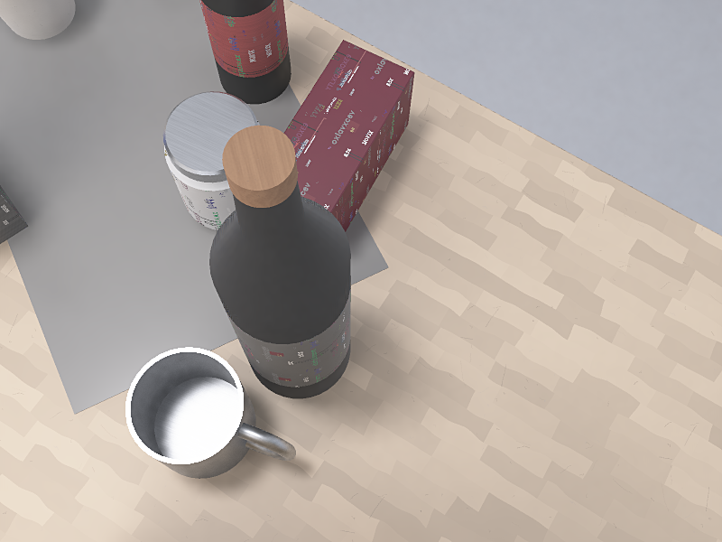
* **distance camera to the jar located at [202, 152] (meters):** 0.577
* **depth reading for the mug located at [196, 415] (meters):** 0.611
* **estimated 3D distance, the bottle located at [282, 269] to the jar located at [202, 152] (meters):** 0.195
